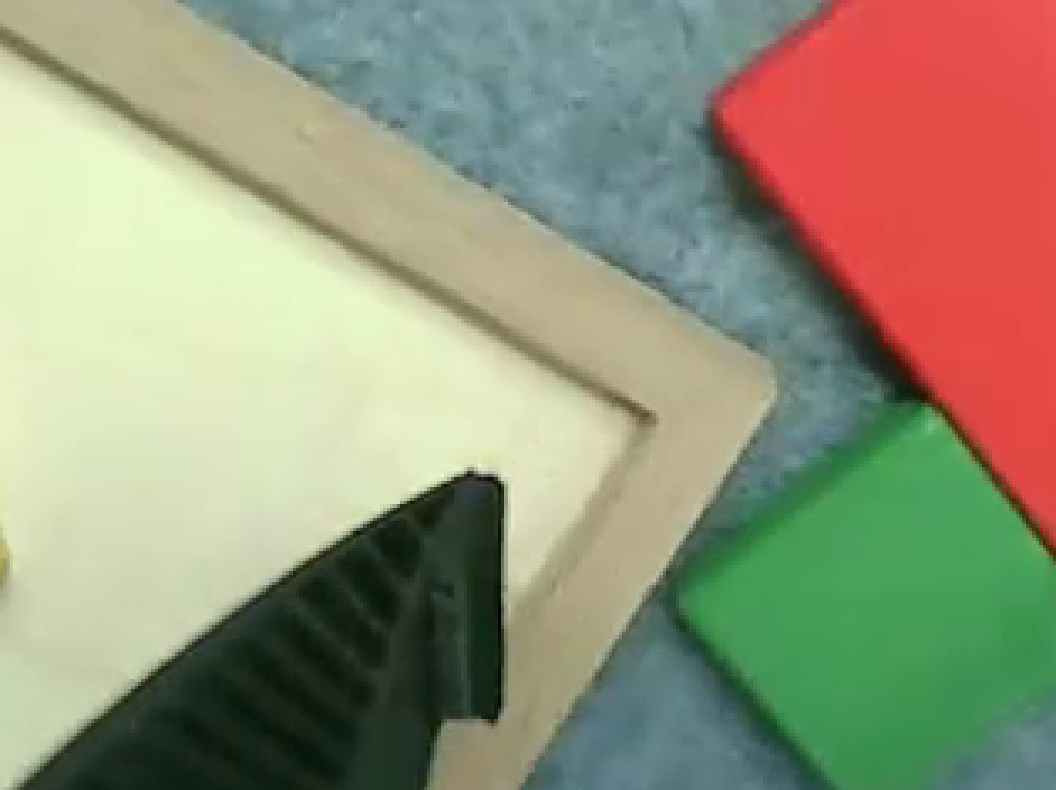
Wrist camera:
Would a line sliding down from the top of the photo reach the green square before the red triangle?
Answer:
no
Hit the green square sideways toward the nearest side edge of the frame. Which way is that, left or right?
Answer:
right
